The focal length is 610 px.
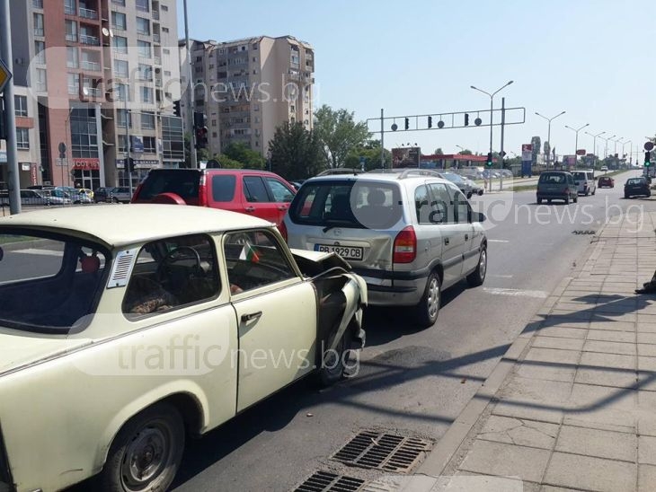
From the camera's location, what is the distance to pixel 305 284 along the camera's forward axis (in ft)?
14.7

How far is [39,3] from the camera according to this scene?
60.6 m

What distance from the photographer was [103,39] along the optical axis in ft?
219

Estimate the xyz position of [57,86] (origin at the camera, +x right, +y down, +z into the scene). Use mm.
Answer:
(-26837, -15800, 60344)

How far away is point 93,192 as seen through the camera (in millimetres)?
53000

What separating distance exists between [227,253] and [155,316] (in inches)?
28.1

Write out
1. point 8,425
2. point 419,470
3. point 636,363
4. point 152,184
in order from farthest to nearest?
point 152,184
point 636,363
point 419,470
point 8,425

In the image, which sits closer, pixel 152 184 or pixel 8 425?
pixel 8 425

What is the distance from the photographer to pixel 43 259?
372 cm

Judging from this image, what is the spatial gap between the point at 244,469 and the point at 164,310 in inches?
46.4

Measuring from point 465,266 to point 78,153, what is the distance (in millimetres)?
62779

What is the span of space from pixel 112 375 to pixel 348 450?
181 centimetres

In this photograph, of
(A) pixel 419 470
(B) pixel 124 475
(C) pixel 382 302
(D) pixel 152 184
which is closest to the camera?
(B) pixel 124 475

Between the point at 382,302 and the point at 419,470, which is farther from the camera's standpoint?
the point at 382,302

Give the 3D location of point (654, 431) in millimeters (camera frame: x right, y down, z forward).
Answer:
(2172, 1234, 4051)

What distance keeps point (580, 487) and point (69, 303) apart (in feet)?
9.64

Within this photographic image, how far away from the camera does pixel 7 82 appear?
32.6 feet

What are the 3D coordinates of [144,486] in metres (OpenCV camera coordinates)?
(-0.97, 1.27, 3.22)

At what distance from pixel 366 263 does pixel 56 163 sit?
63.0 m

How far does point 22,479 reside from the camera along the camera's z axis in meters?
2.53

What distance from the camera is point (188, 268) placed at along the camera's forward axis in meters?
3.61

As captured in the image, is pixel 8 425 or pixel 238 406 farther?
pixel 238 406

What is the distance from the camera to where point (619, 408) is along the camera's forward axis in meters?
4.46
